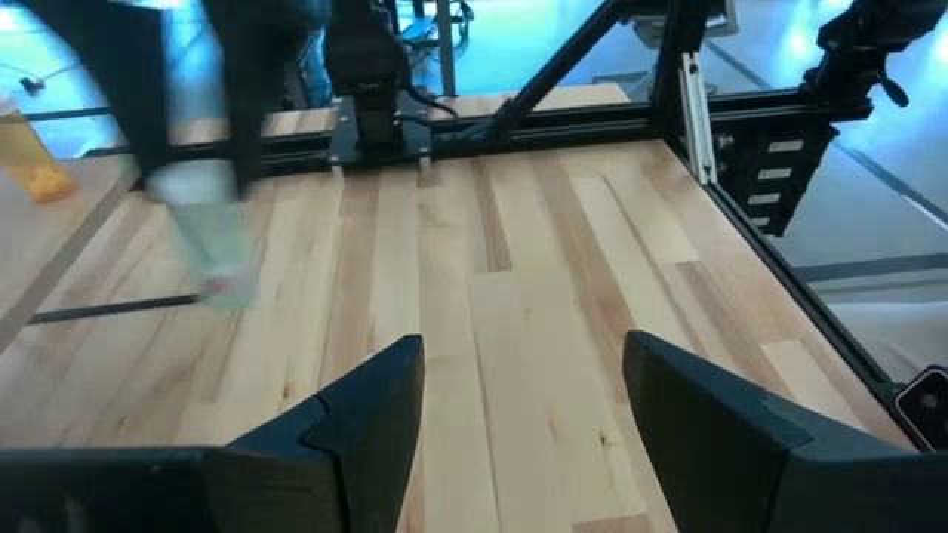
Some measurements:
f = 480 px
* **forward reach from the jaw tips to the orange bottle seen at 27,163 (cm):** 19.4
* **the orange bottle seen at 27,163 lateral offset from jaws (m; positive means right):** -0.283
